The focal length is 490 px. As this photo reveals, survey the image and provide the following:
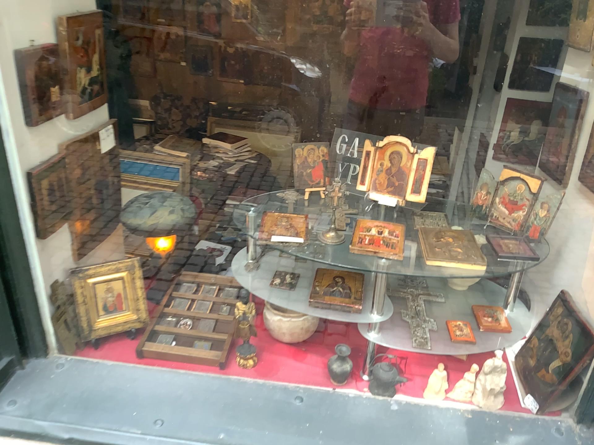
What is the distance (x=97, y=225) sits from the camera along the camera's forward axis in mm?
1585

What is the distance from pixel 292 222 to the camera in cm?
139

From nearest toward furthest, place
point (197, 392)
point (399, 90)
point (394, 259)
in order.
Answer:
1. point (399, 90)
2. point (394, 259)
3. point (197, 392)

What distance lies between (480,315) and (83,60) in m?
1.31

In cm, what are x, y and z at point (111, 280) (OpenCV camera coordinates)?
(-55, 17, 149)

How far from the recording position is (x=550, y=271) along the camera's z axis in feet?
4.98

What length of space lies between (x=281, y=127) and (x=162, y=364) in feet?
2.57

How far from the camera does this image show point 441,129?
3.36ft

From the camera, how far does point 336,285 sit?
1.44 m

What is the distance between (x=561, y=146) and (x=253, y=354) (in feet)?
3.16

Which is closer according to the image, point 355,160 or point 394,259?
point 355,160

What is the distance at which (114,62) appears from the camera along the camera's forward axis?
102 cm

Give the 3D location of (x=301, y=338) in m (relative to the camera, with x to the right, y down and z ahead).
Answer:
(0.03, 0.36, 1.52)

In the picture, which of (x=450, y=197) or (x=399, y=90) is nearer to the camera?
(x=399, y=90)

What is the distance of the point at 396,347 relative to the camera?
1.41m

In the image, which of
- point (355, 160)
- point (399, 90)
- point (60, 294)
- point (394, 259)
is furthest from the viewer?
point (60, 294)

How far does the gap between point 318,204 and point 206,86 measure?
0.50m

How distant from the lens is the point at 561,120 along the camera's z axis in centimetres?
103

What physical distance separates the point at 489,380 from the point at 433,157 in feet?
2.23

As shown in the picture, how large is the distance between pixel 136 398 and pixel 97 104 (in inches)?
33.0

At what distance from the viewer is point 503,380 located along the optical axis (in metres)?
1.35

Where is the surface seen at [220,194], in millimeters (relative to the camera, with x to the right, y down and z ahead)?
(-166, -65, 1146)

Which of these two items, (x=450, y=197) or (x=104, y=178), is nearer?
(x=450, y=197)
